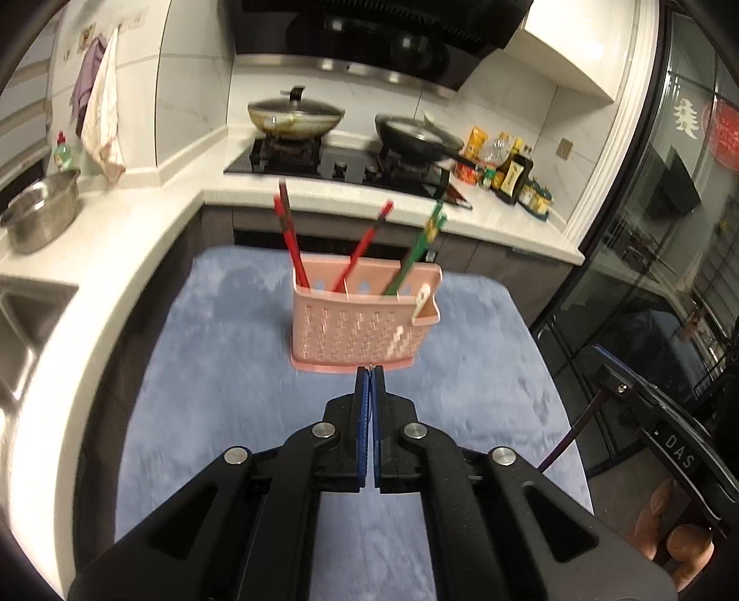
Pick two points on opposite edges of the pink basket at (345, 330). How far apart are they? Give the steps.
Actual span ≈ 18.1 cm
Edge pixels: (293, 312), (439, 319)
Span in pixels = √((439 - 293)² + (319 - 312)²) = 146 px
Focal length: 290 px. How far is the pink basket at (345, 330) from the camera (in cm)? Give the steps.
Distance from the camera = focal length × actual span / span in pixels = 290 × 18.1 / 146 = 36.0 cm
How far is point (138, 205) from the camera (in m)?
0.47
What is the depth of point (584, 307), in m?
0.98
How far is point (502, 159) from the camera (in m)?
1.06
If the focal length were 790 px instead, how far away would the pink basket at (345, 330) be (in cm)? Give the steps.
Distance from the camera = focal length × actual span / span in pixels = 790 × 18.1 / 146 = 97.9 cm
